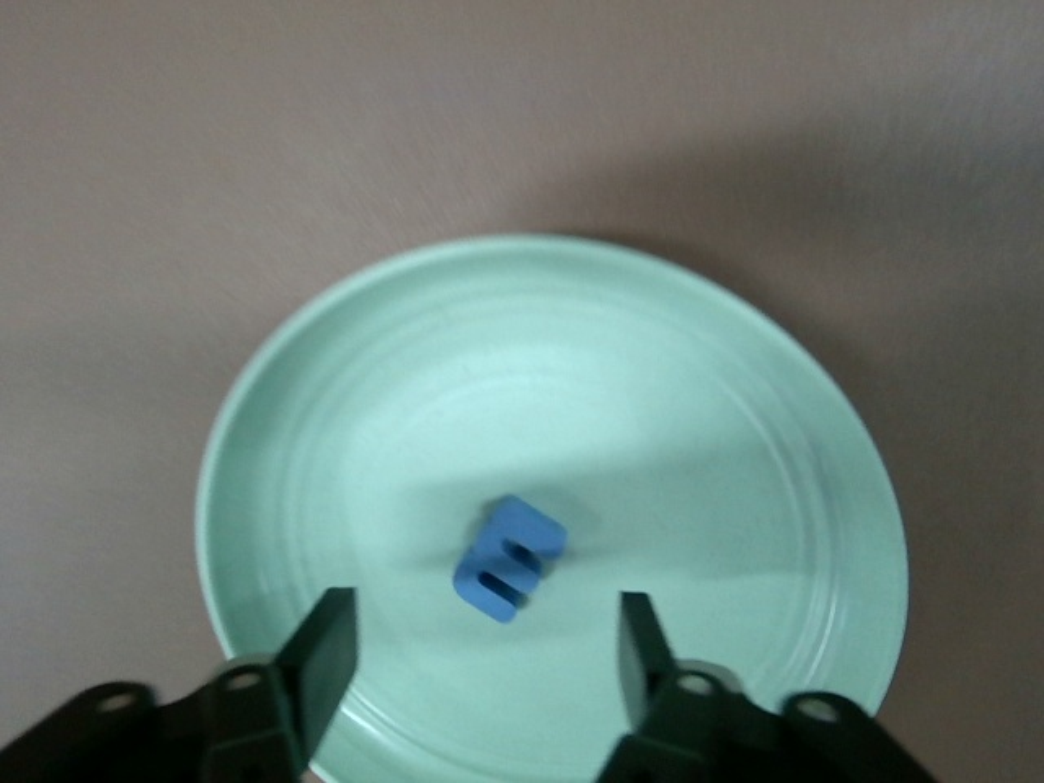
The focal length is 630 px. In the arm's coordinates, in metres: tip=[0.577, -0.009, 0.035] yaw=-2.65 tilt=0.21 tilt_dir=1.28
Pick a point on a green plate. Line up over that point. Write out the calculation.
Green plate: pixel (575, 376)
Going straight down, the gripper lands at: (508, 575)
Error right in the picture: about 0.020 m
Error up in the picture: about 0.062 m
Picture right, in the arm's axes = (cos(yaw), sin(yaw)) = (cos(-2.65), sin(-2.65)) = (-0.882, -0.472)
Picture up, in the arm's axes = (-sin(yaw), cos(yaw)) = (0.472, -0.882)
Move = error right * picture right + error up * picture up = 0.020 * (-0.882, -0.472) + 0.062 * (0.472, -0.882) = (0.012, -0.064) m
New position = tip + move = (0.577, -0.009) + (0.012, -0.064) = (0.589, -0.073) m
Length of the move = sqrt(0.012^2 + (-0.064)^2) = 0.065 m
Lined up to begin with (within 0.02 m)? 0.065 >= 0.02, so no
